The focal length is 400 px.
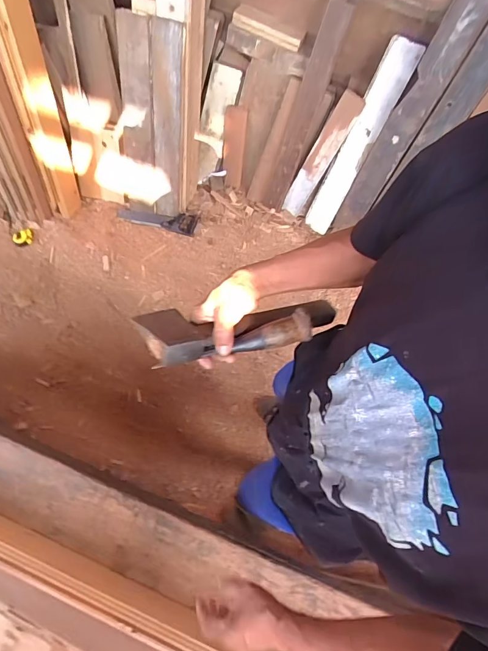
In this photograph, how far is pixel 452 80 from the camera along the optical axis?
112.5cm

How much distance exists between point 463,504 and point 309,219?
1536mm

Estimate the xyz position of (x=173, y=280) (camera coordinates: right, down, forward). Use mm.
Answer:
(-274, -173, 1538)

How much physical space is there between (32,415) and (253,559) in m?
0.982

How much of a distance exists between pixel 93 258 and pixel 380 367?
142.7 centimetres

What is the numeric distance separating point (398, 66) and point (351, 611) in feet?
4.773

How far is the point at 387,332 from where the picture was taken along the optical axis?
315mm

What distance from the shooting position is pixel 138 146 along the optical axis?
140.4 cm

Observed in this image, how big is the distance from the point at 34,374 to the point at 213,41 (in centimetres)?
131.5

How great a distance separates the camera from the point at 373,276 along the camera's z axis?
366 millimetres

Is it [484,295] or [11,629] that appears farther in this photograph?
[11,629]

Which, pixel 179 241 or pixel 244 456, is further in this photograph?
pixel 179 241

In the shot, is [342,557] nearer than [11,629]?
Yes

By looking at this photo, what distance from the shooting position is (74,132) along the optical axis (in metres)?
1.465

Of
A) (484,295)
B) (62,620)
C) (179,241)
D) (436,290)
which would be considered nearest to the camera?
(484,295)

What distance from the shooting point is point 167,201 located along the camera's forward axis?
1.549m

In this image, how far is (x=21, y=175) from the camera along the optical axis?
144.3 centimetres

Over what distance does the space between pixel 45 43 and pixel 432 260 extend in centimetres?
162.3

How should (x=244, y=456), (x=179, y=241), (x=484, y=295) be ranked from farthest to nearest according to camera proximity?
(x=179, y=241)
(x=244, y=456)
(x=484, y=295)

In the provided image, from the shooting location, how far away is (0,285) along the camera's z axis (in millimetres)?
1515

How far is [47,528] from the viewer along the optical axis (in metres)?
0.783

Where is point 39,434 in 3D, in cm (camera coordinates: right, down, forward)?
(-69.6, 36.9, 135.0)

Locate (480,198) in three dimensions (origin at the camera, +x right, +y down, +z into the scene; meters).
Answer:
(0.147, -0.079, 0.245)
